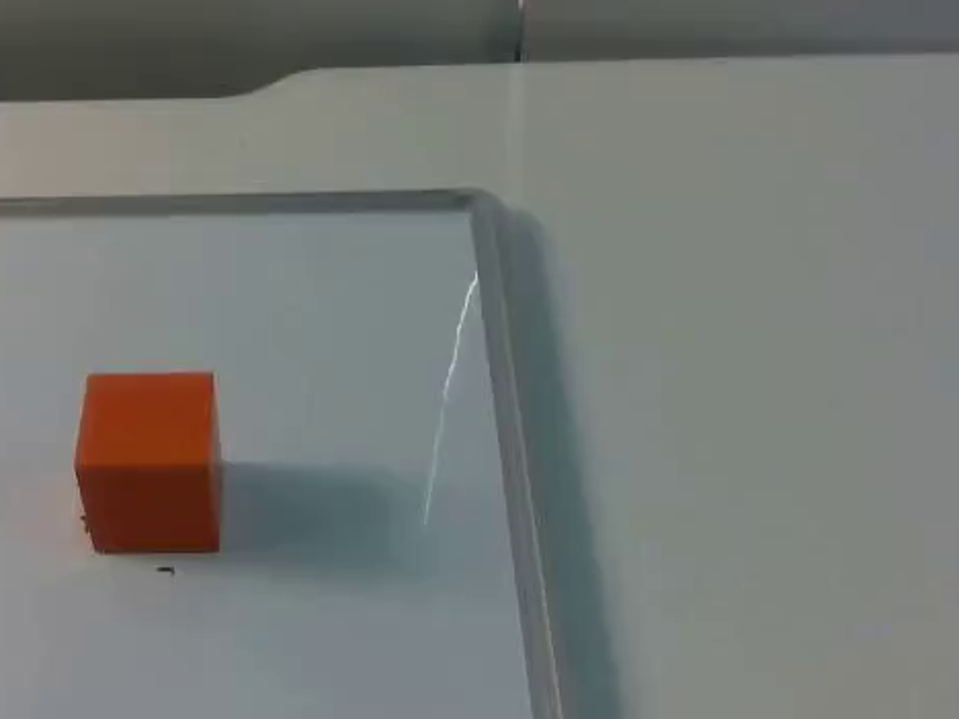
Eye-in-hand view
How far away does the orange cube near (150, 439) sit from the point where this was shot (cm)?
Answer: Around 44.7 centimetres.
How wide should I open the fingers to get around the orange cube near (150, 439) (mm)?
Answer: About 51 millimetres across.
